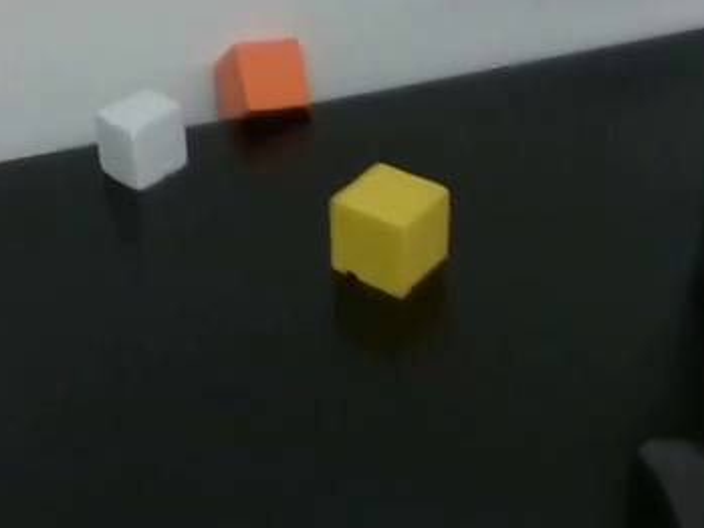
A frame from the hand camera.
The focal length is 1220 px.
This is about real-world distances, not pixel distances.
**Question:** How much is the distance from the point at (83,520) to the point at (422,127)? Roughly is fine.
**Answer:** 30 centimetres

**Question:** How much is the distance from the point at (61,216) to the point at (257,371)? Roughly is fine.
**Answer:** 15 centimetres

**Question:** How much is the distance from the point at (559,396) to the point at (678,287)? Roughly is fine.
**Answer:** 9 centimetres

**Question:** Are the camera and the point at (678,287) separated by more than 30 centimetres? (Y/N)
**Answer:** Y

**Question:** Find the difference in distance from the camera, the point at (281,79) versus the point at (257,371). Roughly is fine.
**Answer:** 16 centimetres

**Question:** Let me know whether the point at (422,127) is farther from the camera than 120 centimetres. (Y/N)
**Answer:** N

**Question:** The point at (83,520) vs the point at (61,216), which is nearer the lens?
**Answer:** the point at (83,520)

**Question:** How far back from the lens is the point at (559,396)? Roughly is fine.
**Answer:** 47 centimetres

